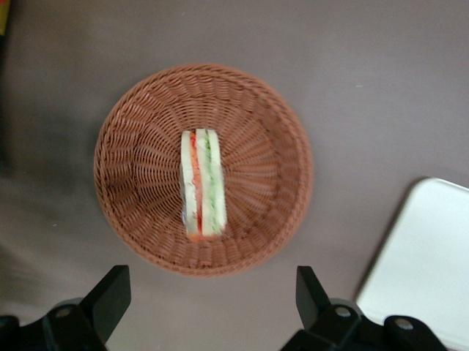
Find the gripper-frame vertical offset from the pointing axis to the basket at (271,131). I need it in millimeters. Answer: 78 millimeters up
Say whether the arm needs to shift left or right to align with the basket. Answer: right
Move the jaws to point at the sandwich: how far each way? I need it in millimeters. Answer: 28 millimeters to the left, 17 millimeters up
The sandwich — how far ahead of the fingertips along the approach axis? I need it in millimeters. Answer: 189 millimeters
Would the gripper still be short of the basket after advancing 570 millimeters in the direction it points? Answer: no
